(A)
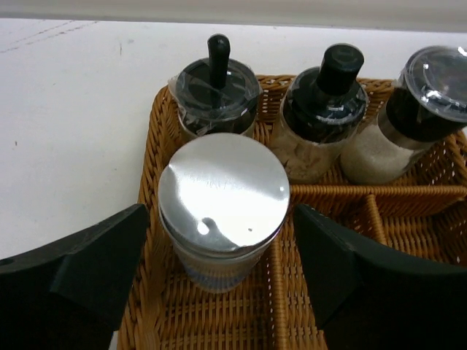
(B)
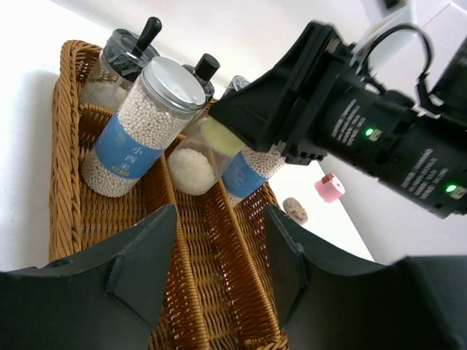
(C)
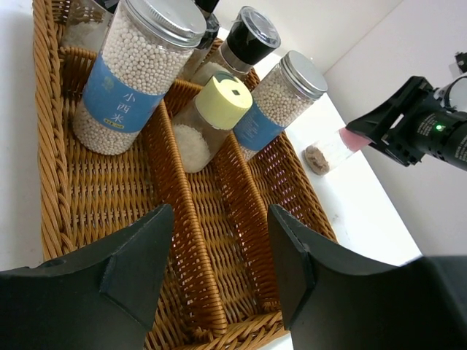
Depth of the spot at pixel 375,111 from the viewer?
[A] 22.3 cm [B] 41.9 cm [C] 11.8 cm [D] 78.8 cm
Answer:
[B]
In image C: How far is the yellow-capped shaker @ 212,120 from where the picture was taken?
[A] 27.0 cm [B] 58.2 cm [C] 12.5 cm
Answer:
[A]
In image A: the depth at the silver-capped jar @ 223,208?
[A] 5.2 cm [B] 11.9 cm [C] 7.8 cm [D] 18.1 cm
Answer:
[B]
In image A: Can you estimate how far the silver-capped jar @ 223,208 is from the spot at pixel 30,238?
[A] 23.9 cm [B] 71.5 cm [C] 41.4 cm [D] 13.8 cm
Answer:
[A]
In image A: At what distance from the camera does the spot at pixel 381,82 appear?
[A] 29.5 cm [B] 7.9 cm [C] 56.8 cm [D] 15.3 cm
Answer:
[A]
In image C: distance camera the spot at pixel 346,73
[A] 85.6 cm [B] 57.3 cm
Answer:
[A]
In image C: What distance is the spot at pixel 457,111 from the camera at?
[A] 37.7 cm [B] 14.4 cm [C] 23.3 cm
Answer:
[A]
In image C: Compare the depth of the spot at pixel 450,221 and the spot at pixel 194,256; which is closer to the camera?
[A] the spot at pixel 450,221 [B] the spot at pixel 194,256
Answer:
[B]
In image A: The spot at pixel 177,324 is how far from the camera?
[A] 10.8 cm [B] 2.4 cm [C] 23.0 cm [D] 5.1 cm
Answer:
[C]
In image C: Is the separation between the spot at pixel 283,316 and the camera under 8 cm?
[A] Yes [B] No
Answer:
[B]
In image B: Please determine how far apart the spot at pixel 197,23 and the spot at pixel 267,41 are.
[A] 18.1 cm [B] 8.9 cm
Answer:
[A]
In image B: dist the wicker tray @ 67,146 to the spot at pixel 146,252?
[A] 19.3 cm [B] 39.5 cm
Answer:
[A]
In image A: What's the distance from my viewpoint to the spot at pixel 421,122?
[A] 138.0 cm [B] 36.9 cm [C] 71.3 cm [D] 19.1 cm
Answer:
[D]
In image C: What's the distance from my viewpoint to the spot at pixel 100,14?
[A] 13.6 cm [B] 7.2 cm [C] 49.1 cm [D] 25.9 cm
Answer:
[D]
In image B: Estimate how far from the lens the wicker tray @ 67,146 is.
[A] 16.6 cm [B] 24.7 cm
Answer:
[B]
